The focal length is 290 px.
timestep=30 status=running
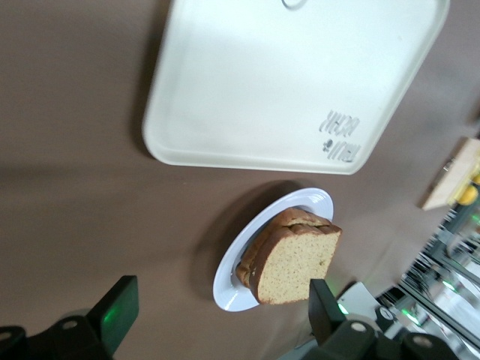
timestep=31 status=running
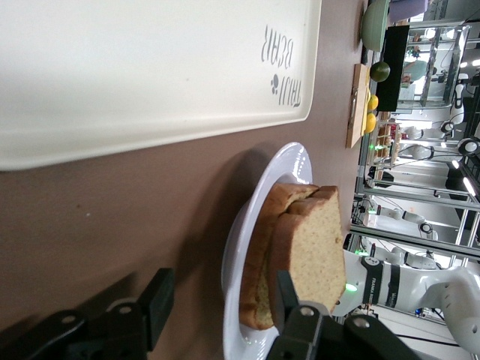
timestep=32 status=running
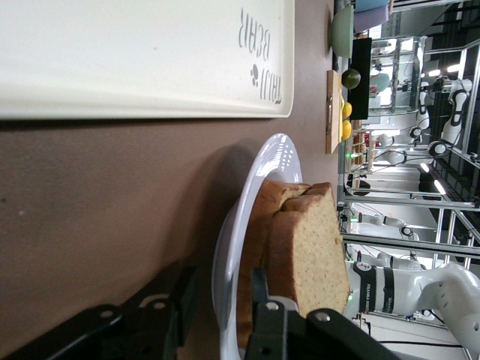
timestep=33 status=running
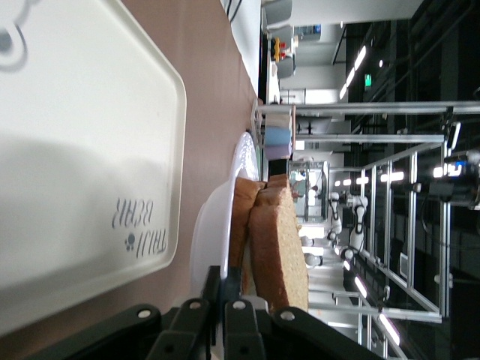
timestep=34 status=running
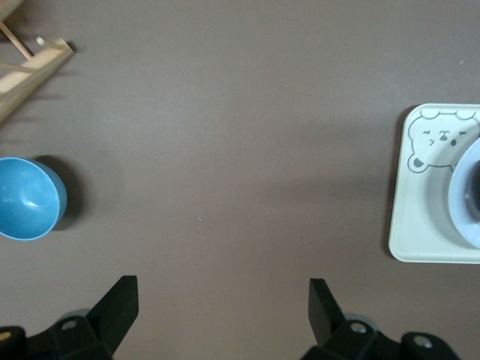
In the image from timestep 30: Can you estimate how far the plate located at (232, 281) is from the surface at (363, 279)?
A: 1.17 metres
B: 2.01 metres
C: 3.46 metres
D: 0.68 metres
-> D
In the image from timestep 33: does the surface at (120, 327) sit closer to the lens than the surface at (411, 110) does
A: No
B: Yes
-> B
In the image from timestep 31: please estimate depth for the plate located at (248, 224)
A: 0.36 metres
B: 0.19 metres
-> B
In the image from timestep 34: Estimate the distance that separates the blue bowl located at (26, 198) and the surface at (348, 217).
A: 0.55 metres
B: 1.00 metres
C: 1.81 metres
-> A
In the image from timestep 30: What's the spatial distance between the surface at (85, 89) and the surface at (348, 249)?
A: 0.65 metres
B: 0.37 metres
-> A
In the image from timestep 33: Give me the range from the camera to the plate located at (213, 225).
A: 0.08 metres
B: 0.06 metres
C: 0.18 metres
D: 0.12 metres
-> C
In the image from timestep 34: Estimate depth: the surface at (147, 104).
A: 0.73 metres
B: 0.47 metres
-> B
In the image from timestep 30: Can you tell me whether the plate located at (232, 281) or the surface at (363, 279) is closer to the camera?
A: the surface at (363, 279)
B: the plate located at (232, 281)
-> B
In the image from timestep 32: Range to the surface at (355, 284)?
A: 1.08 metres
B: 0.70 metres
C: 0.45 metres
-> B
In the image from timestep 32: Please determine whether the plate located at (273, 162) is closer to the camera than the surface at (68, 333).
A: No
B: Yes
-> A
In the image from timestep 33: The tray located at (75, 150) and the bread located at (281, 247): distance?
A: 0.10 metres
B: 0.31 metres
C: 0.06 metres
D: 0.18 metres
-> D
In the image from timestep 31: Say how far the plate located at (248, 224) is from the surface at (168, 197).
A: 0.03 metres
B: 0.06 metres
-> B
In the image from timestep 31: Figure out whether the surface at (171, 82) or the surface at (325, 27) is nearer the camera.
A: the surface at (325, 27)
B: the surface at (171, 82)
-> B
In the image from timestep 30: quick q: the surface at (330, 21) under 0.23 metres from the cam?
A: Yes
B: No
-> B
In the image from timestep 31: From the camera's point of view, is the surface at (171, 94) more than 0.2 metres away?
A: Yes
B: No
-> B
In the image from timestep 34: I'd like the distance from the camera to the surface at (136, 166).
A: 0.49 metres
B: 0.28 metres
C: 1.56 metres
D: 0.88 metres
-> A
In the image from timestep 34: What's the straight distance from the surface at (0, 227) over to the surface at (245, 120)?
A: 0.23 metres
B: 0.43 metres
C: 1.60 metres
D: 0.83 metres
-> B
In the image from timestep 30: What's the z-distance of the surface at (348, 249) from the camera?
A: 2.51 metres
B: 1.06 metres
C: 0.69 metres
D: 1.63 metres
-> C
